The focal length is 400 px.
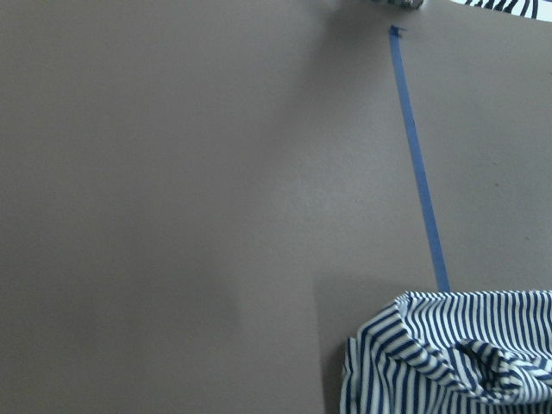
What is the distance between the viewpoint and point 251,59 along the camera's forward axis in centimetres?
32.3

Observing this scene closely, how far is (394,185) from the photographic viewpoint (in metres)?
0.31

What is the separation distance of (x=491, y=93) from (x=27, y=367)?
0.42 meters

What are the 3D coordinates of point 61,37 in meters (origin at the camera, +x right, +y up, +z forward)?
(-0.155, 0.124, 0.288)

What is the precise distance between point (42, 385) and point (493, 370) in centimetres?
27.0

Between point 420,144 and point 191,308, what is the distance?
22.6 cm

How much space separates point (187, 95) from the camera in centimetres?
29.6

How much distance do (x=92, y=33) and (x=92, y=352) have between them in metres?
0.23

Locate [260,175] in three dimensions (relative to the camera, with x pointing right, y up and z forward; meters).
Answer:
(-0.011, 0.024, 0.287)

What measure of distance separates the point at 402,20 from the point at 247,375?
34.7cm

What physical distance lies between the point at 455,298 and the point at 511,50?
0.29 m

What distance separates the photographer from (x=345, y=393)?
24.2cm

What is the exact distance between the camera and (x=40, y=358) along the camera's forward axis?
0.697 ft

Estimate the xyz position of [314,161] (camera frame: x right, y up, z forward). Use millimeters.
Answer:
(29, 36, 302)

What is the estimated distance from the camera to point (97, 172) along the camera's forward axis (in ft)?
0.85

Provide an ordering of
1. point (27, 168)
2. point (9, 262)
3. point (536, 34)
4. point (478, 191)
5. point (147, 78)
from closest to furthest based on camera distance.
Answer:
point (9, 262), point (27, 168), point (147, 78), point (478, 191), point (536, 34)

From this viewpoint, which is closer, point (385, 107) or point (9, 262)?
point (9, 262)

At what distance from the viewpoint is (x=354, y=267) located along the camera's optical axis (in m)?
0.28

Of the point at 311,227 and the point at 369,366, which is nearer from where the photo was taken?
the point at 369,366

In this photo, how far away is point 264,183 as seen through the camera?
28.5cm

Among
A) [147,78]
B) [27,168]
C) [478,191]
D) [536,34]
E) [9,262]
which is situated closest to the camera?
[9,262]

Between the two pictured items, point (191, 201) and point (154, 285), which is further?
point (191, 201)

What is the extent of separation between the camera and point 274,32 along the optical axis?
34.0 cm
